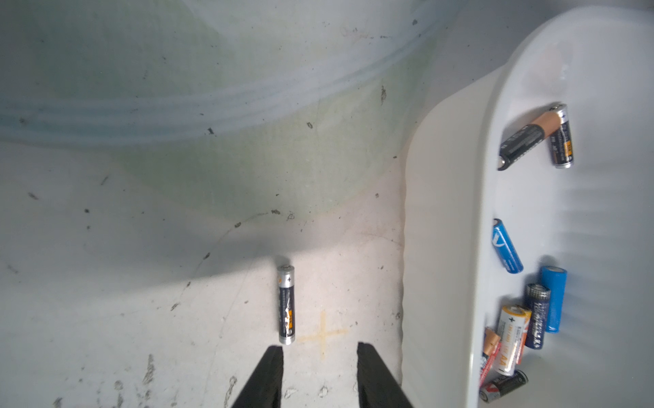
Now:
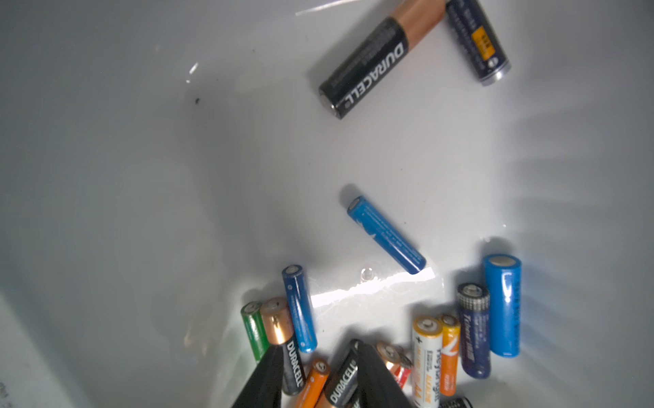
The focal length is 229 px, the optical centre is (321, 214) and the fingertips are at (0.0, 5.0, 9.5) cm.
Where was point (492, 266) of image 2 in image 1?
[550, 272]
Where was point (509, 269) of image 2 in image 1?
[561, 274]
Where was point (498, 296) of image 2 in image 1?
[554, 291]
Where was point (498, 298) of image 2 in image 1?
[555, 292]
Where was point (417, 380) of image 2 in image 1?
[504, 351]
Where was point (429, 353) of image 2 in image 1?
[518, 328]
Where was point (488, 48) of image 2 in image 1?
[569, 151]
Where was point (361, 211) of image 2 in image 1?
[499, 229]
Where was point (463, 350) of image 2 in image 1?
[529, 328]
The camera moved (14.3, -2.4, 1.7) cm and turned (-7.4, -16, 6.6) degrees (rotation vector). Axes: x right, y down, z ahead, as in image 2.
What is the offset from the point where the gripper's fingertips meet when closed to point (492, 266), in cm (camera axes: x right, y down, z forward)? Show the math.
Same point in image 1: (550, 272)
Lens distortion: small
Without the rotation = (550, 272) rotated by (7.4, 16, -6.6) degrees = (732, 218)
Shift in x = 732 − 492 = 240 px
Pixels from centre = 732 − 321 = 411 px
Depth = (focal length × move right − pixels from centre × move ahead) ÷ shift = (229 × 14.3 − 411 × 1.7) ÷ 240 = (3274.7 − 698.7) ÷ 240 = 2576 ÷ 240 = 10.7 cm
Right of the camera ≈ 8.0 cm
Down from the camera ≈ 2.2 cm
Offset = (right, down, depth) − fingertips = (8.0, 2.2, 10.7) − (0.0, 5.0, 9.5) = (8.0, -2.8, 1.2) cm
If I closed now, would that point be between the fingertips? no
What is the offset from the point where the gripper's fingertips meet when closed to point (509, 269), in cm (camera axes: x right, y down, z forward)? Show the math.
Same point in image 1: (561, 274)
Lens distortion: small
Without the rotation = (561, 274) rotated by (7.4, 16, -6.6) degrees = (755, 219)
Shift in x = 755 − 509 = 246 px
Pixels from centre = 755 − 321 = 434 px
Depth = (focal length × move right − pixels from centre × move ahead) ÷ shift = (229 × 14.3 − 434 × 1.7) ÷ 246 = (3274.7 − 737.8) ÷ 246 = 2536.9 ÷ 246 = 10.3 cm
Right of the camera ≈ 8.5 cm
Down from the camera ≈ 2.3 cm
Offset = (right, down, depth) − fingertips = (8.5, 2.3, 10.3) − (0.0, 5.0, 9.5) = (8.5, -2.7, 0.8) cm
If I closed now, would that point be between the fingertips? no
